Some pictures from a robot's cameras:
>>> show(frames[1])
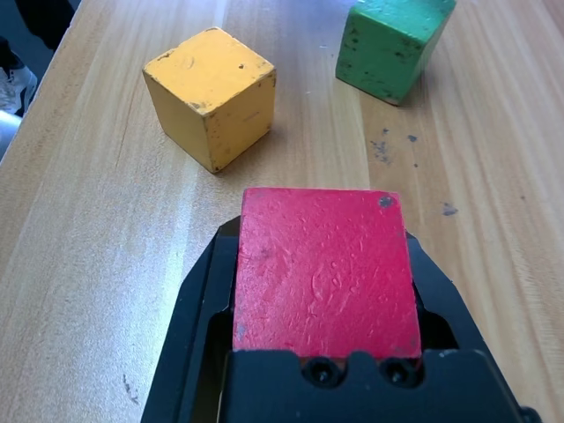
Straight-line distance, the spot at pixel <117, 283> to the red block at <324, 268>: 9.3 cm.
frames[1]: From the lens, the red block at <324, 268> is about 8.1 cm away.
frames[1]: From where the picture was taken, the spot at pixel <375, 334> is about 7.4 cm away.
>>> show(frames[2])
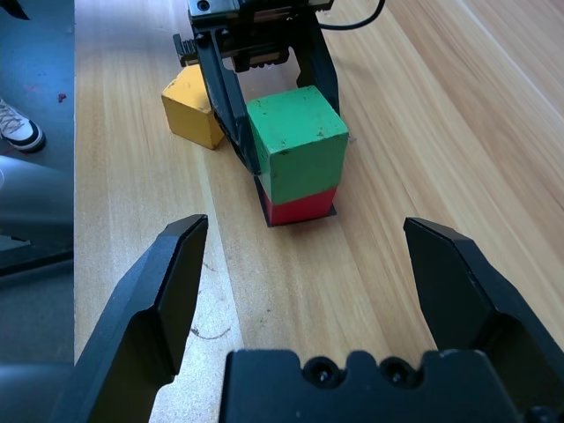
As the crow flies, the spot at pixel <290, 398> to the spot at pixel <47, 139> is 135.6 cm.
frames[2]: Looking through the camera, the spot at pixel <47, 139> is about 114.3 cm away.
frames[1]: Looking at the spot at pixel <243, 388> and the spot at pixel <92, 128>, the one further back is the spot at pixel <92, 128>.
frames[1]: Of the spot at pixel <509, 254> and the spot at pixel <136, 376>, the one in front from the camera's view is the spot at pixel <136, 376>.
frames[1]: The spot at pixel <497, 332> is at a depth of 13.2 cm.
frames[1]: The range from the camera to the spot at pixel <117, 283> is 13.6 cm.
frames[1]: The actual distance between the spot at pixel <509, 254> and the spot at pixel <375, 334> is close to 10.9 cm.
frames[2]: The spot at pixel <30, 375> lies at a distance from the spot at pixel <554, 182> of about 48.3 cm.
